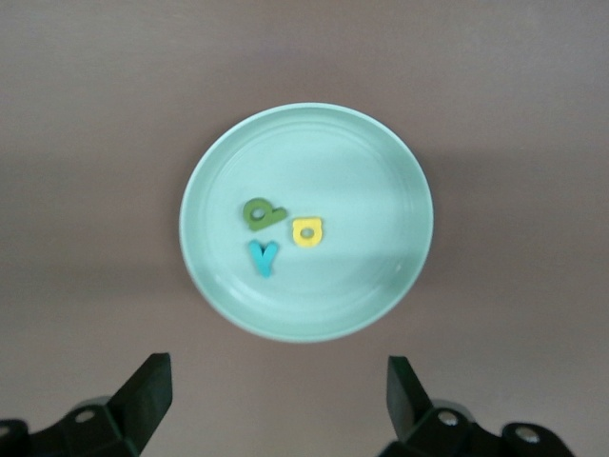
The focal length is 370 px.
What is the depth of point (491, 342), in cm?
37.4
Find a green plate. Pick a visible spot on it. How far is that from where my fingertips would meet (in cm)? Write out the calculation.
Where the fingertips would meet: pixel (282, 364), depth ≈ 16.4 cm
Green plate: pixel (322, 161), depth ≈ 29.2 cm
Ahead = object depth - fingertip depth = 29.2 - 16.4 = 12.8 cm
Right of the fingertips ≈ 2.3 cm
Down from the fingertips ≈ -11.4 cm
Total distance = √(ahead² + right² + down²) = √(12.8² + 2.3² + (-11.4)²) = 17.3 cm
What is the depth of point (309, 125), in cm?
27.7
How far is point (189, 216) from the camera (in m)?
0.281
